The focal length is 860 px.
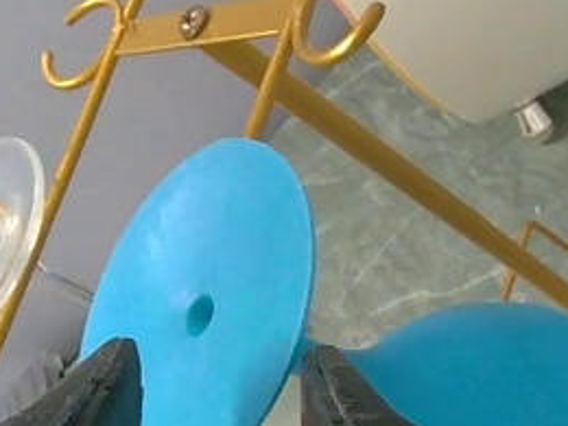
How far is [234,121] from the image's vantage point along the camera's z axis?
0.778 metres

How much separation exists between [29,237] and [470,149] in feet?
1.358

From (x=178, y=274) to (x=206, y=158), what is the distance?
0.026m

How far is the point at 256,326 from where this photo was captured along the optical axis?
0.156 meters

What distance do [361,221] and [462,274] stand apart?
0.105 m

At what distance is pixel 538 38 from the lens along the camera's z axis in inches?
17.24

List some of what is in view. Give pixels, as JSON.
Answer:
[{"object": "blue bowl", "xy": [566, 387]}]

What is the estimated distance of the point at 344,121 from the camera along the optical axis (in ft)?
0.882

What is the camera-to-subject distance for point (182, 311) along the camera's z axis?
6.96 inches

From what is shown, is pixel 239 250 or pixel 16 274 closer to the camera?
pixel 239 250

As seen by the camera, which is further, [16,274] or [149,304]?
[16,274]

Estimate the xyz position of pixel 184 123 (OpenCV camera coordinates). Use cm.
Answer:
(-8.8, -7.8, 76.1)

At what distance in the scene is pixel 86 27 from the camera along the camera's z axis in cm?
67.7

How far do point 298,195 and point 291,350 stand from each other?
0.099ft

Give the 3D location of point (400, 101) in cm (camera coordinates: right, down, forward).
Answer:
(8.8, -8.4, 66.1)

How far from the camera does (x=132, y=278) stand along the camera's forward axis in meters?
0.195

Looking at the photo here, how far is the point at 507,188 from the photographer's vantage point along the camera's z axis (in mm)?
557
